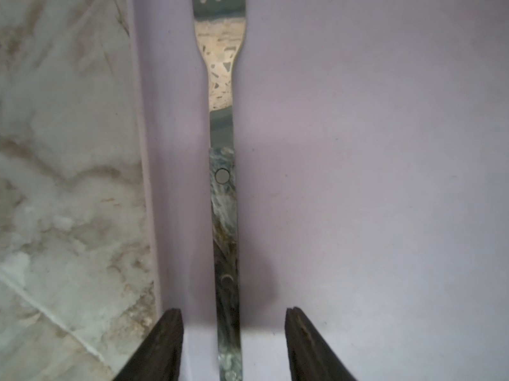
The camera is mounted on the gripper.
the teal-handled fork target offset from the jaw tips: 0.8 cm to the left, 11.0 cm up, 5.4 cm forward
